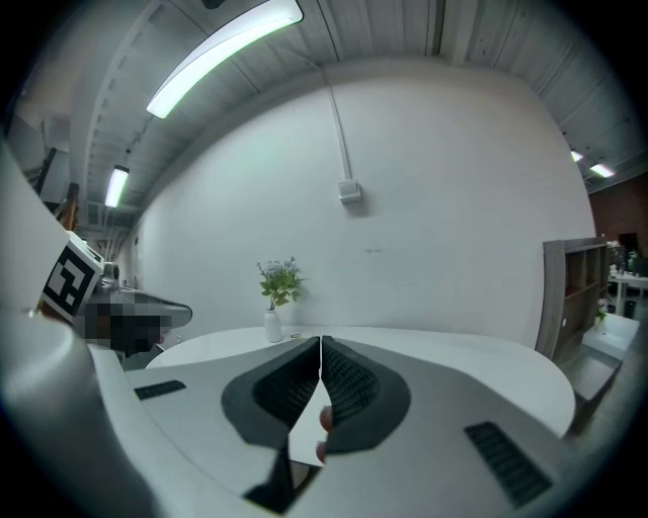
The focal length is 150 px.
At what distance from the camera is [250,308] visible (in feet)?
2.56

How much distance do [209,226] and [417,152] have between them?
128.1cm

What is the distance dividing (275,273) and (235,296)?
0.48 m

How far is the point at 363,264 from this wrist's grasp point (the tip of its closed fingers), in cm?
51.8

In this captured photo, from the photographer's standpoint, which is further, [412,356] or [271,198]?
[271,198]

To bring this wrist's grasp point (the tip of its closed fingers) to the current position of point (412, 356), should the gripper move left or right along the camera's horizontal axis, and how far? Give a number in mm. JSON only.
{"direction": "right", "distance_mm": 242}

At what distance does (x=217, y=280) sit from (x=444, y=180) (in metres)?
1.33

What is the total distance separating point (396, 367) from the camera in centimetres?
31.8

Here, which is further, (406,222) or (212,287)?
(212,287)

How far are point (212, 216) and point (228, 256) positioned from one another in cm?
35.0

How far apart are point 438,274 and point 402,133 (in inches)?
25.18

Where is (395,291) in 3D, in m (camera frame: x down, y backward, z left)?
(0.122, -0.556, -0.279)

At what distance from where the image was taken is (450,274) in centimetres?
48.8

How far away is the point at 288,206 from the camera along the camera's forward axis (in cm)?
70.3

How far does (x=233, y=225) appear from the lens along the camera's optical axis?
32.37 inches

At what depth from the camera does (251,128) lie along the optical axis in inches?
31.79

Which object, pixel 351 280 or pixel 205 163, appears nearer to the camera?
pixel 351 280

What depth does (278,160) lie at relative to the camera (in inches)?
28.54

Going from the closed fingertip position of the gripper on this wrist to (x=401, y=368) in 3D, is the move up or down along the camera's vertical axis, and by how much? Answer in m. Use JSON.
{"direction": "down", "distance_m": 0.217}

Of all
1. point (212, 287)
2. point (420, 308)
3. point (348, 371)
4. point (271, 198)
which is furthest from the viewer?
point (212, 287)

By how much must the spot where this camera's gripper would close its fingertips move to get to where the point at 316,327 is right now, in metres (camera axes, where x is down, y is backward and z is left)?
(0.239, -0.531, 0.024)

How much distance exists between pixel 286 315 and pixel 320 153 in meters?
0.80

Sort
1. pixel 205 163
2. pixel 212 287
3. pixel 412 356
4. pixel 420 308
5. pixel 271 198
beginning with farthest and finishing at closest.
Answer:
pixel 205 163, pixel 212 287, pixel 271 198, pixel 420 308, pixel 412 356

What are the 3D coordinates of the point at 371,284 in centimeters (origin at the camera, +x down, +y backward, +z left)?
(9.6, -58.6, -18.8)

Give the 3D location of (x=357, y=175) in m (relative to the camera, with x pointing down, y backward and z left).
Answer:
(-0.366, -0.599, -0.148)

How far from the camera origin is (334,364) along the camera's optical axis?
0.294ft

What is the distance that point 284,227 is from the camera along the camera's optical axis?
2.325 ft
